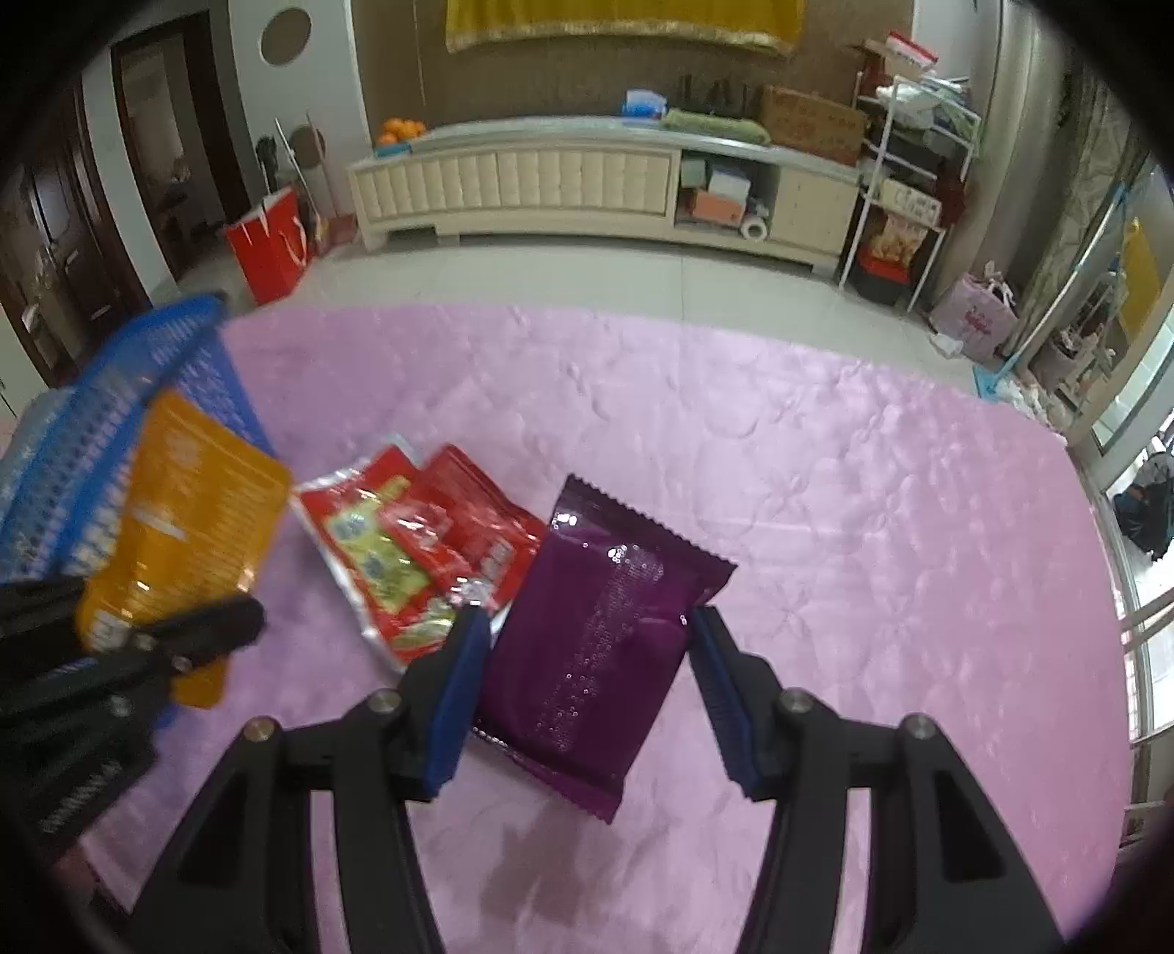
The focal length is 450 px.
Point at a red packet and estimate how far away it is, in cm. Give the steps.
Position in the image: (475, 541)
Edge pixels: (426, 572), (505, 496)
Size in the image = √((505 − 426)² + (572 − 496)²) = 110 px
Physical size ≈ 5.8 cm
Distance from the camera = focal length × physical size ÷ size in the image = 450 × 5.8 ÷ 110 = 23.7 cm
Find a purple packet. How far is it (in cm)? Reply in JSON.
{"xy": [593, 641], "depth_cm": 11.4}
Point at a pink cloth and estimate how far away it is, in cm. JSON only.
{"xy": [910, 538], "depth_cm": 21.8}
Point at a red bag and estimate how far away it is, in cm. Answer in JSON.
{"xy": [271, 246], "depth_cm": 104.9}
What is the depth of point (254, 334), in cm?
35.7
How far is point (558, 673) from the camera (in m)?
0.112
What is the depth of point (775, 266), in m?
1.241
